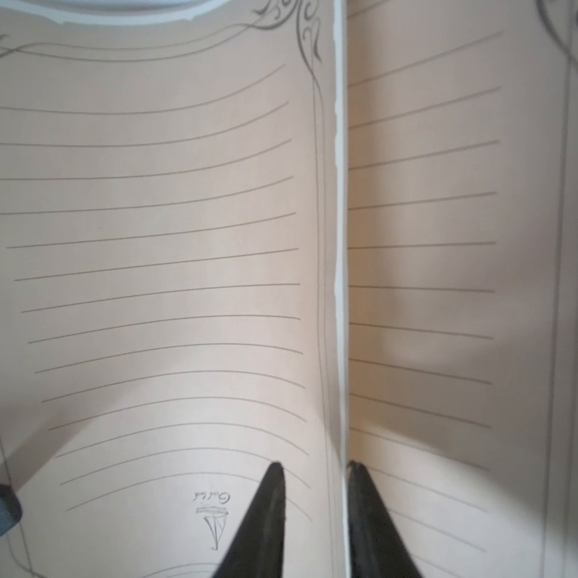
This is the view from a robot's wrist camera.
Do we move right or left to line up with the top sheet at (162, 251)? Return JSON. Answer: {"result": "left"}
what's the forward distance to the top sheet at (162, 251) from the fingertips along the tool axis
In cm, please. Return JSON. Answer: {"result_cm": 6.3}
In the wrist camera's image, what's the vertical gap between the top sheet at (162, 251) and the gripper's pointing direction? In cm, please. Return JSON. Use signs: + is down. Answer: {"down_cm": -4.2}
